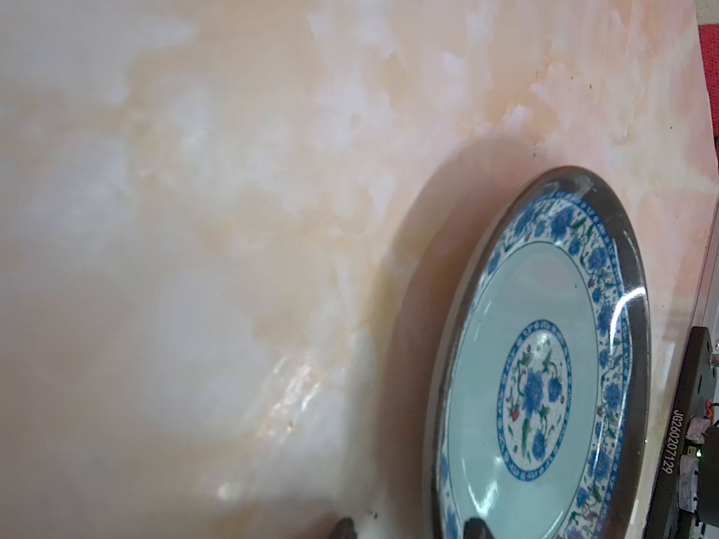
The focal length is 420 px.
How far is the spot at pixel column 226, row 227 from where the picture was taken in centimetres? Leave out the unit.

8.2

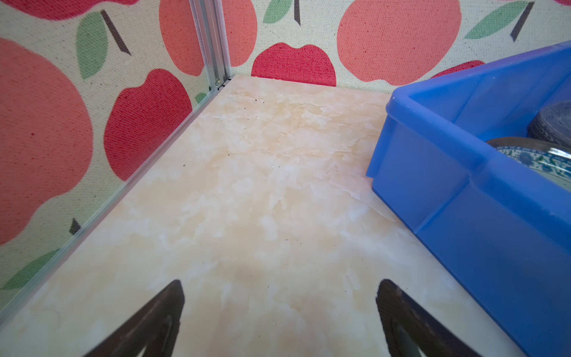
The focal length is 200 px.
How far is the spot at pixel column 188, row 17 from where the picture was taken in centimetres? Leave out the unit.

35.1

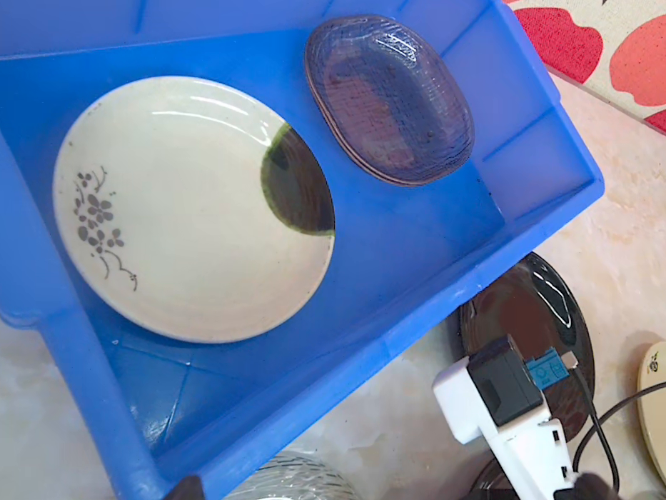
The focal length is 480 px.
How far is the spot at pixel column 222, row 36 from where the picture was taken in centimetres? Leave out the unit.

34.7

